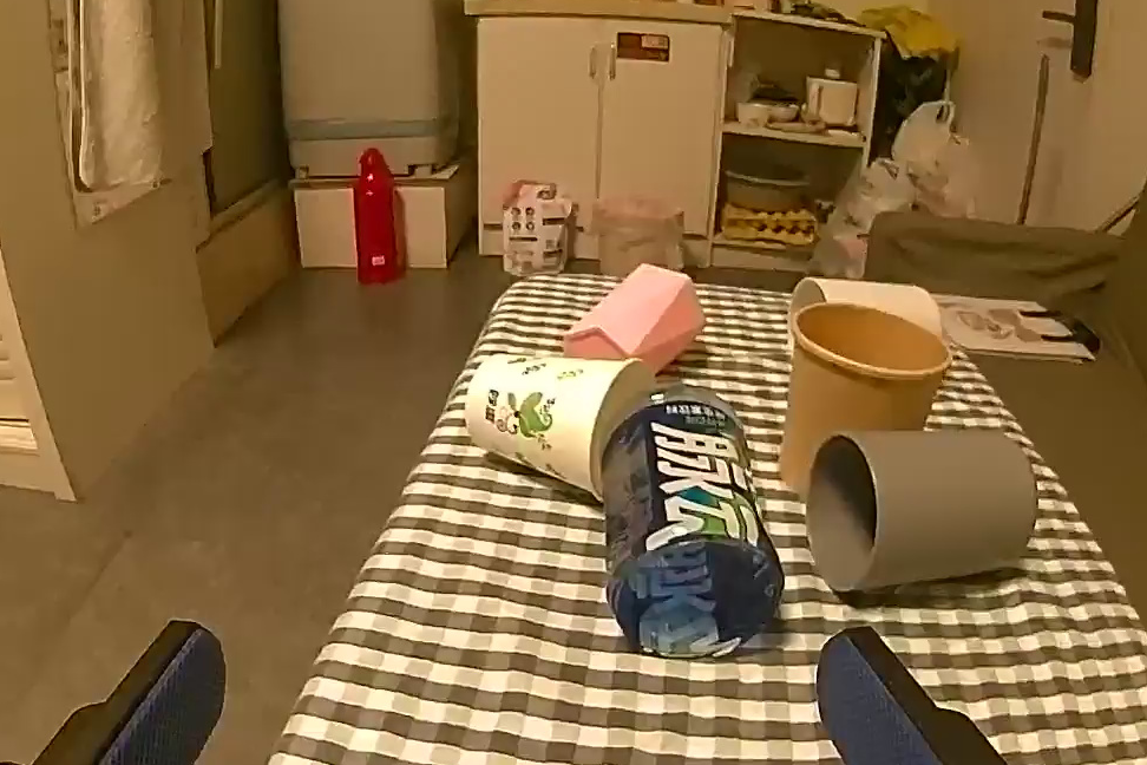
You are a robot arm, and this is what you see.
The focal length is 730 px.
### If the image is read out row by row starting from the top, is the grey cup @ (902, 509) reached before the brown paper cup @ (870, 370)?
no

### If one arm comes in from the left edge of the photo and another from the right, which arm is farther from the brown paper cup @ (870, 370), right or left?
left

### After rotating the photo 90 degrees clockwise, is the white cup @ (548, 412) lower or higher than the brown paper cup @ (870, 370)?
higher

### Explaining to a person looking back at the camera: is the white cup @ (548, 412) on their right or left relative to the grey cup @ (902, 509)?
right

